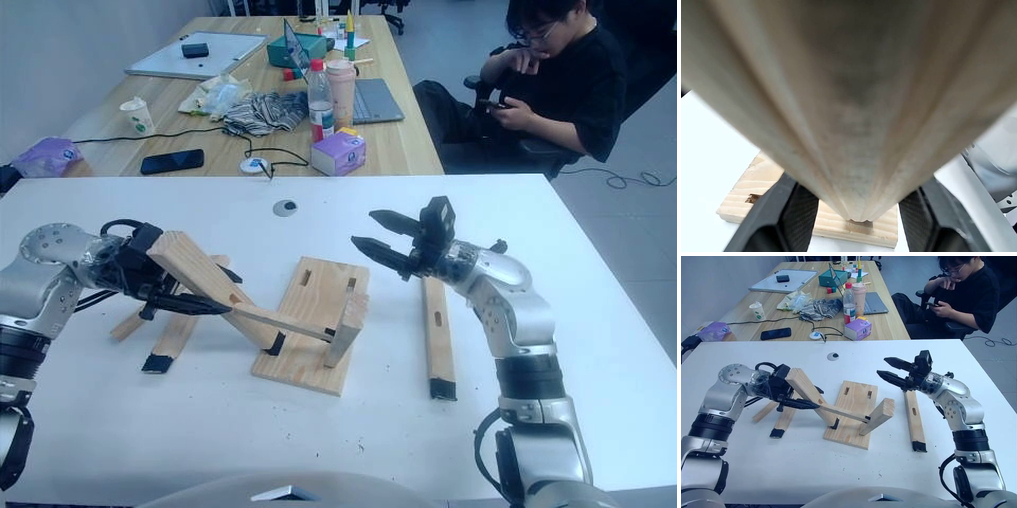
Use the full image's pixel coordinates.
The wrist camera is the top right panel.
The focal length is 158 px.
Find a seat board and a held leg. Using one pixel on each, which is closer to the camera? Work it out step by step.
Seat board: pixel (738, 204), depth ~ 17.8 cm
Held leg: pixel (849, 105), depth ~ 4.1 cm
Comparison: 4.1 < 17.8
Closer: held leg
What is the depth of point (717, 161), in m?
0.28
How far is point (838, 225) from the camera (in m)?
0.15
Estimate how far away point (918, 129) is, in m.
0.05
